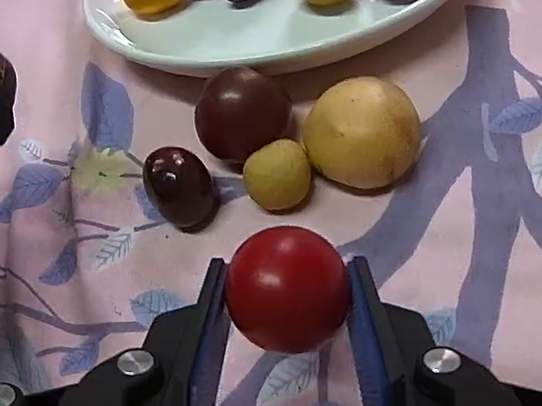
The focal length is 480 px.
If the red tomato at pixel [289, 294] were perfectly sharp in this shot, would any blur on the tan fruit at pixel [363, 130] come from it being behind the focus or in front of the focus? Behind the focus.
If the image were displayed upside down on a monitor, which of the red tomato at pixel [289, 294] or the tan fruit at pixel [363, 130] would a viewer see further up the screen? The red tomato.
